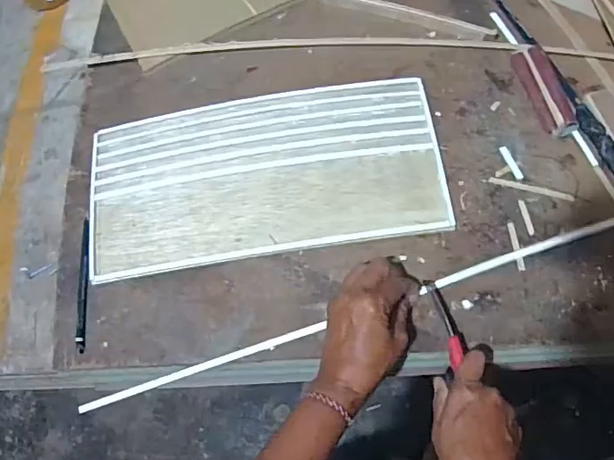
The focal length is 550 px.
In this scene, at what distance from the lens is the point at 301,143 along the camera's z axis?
0.529 meters

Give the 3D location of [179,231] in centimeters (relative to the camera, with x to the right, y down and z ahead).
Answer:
(-11.9, -0.1, 50.8)

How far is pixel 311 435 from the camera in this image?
37.3 cm

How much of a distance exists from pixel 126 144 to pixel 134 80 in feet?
0.284

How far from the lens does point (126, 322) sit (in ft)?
1.589

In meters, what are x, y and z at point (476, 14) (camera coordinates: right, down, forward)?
(0.190, -0.263, 0.593)

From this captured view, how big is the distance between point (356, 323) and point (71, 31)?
0.596 metres

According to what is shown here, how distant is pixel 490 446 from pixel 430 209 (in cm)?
22.5

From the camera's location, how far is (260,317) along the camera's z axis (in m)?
0.472

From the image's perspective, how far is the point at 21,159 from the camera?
0.630m

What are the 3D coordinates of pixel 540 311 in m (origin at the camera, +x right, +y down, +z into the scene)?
(0.209, 0.067, 0.458)

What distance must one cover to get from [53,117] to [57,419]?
3.358 ft

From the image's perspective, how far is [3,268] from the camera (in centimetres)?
57.9

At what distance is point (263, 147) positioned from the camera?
0.529 metres

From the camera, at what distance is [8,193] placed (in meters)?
0.614

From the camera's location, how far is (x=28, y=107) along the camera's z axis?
658mm
